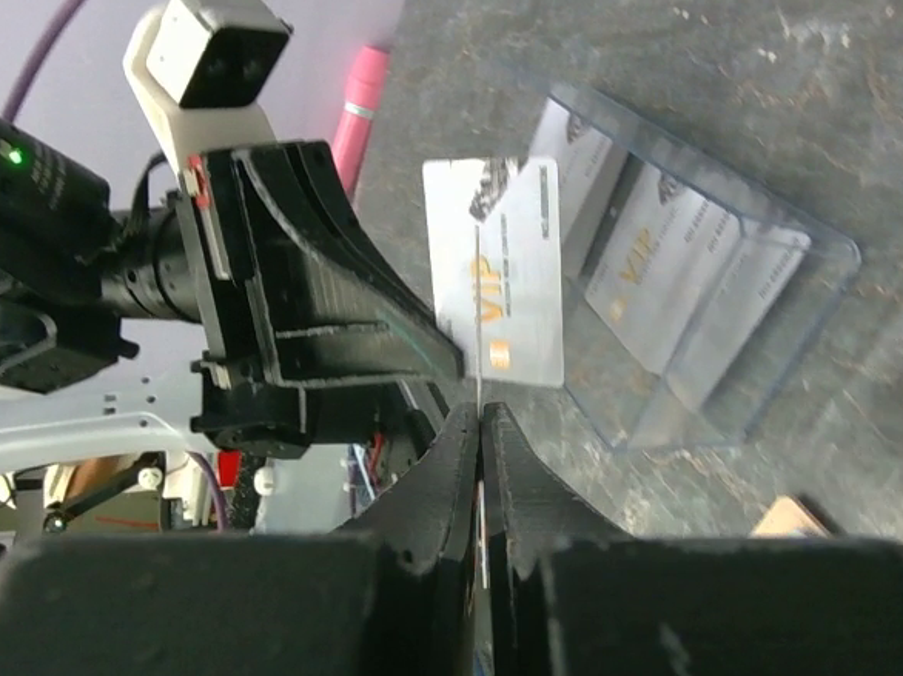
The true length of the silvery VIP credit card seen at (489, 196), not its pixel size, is 84 mm.
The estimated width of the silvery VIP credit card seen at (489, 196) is 51 mm.
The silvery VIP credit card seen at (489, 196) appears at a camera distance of 243 mm.
